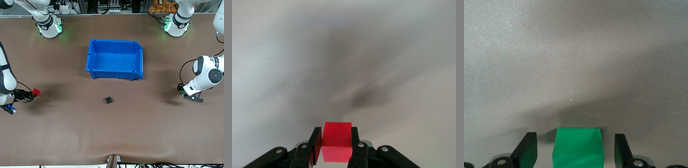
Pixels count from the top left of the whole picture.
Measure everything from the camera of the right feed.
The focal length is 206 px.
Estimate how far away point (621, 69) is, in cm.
14.9
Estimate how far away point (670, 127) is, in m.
0.16
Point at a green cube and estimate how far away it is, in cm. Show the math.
Position in the image: (577, 162)
Opposite edges: (552, 162), (603, 162)
Apparent size = 603 − 552 = 51 px
Physical size ≈ 3.3 cm
Distance = focal length × physical size ÷ apparent size = 206 × 3.3 ÷ 51 = 13.3 cm
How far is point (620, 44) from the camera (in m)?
0.14
